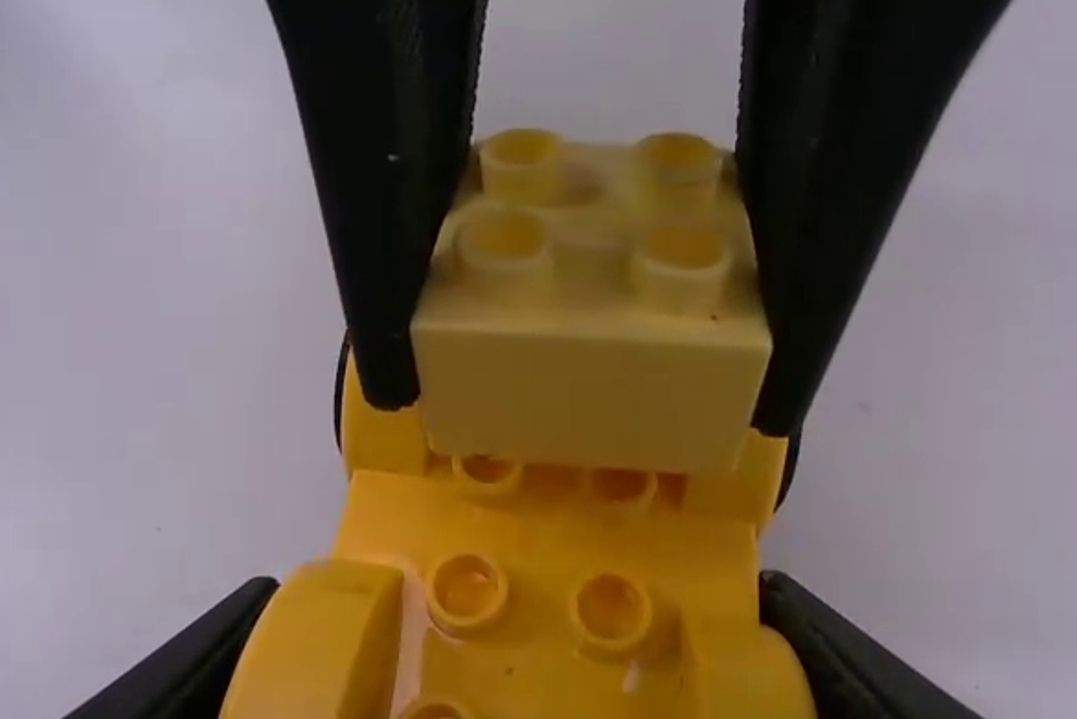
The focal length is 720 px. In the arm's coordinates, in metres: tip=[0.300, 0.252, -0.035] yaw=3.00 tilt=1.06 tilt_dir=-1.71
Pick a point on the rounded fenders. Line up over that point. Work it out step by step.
Rounded fenders: at (317, 683)
Where the gripper would land: (516, 616)
Error right in the image: about -0.019 m
Error up in the image: about -0.013 m
Image right, in the arm's axes = (cos(yaw), sin(yaw)) = (cos(3.00), sin(3.00)) = (-0.990, 0.141)
Image up, in the arm's axes = (-sin(yaw), cos(yaw)) = (-0.141, -0.990)
Move = error right * image right + error up * image up = -0.019 * (-0.990, 0.141) + (-0.013) * (-0.141, -0.990) = (0.021, 0.010) m
Target = tip + move = (0.300, 0.252) + (0.021, 0.010) = (0.321, 0.262) m
Length of the move = sqrt(0.021^2 + 0.010^2) = 0.023 m
Lined up already (within 0.02 m)? 0.023 >= 0.02, so no
